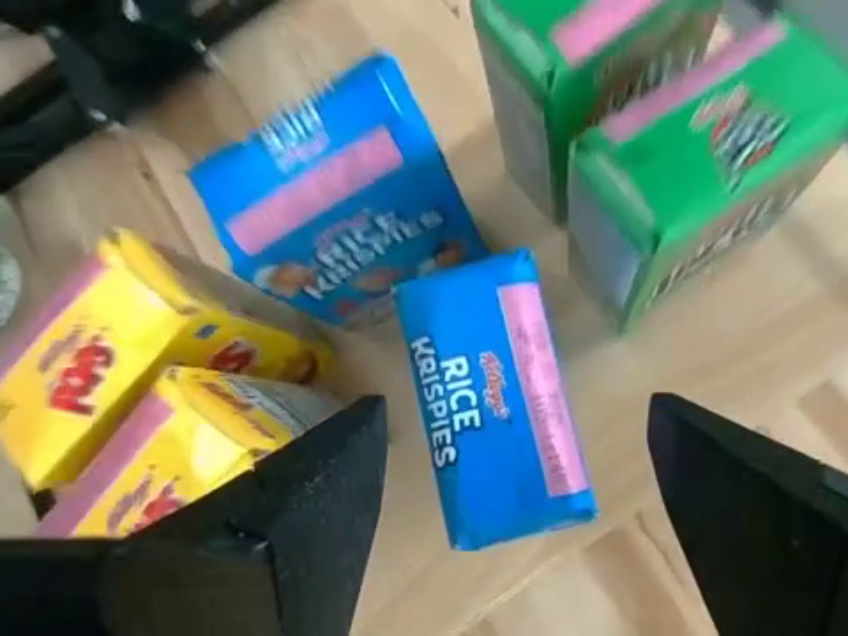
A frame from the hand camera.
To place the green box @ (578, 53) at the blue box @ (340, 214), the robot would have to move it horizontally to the left in the image.
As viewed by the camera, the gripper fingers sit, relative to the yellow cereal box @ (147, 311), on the right.
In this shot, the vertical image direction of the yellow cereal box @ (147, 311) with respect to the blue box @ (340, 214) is down.
